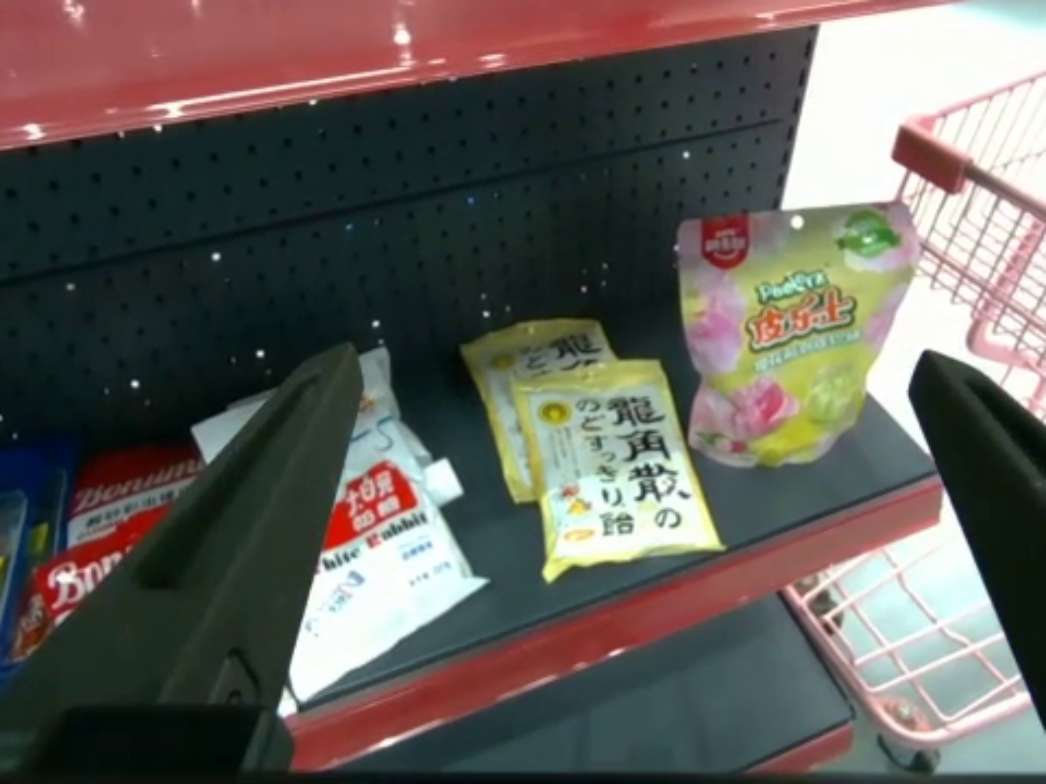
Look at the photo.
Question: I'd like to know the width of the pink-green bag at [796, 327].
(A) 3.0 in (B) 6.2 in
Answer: (B) 6.2 in

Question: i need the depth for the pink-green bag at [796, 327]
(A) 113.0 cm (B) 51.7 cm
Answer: (B) 51.7 cm

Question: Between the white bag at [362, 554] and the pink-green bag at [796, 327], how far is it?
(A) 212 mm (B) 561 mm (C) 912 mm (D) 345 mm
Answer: (D) 345 mm

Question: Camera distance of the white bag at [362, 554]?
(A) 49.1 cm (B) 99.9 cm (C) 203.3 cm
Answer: (A) 49.1 cm

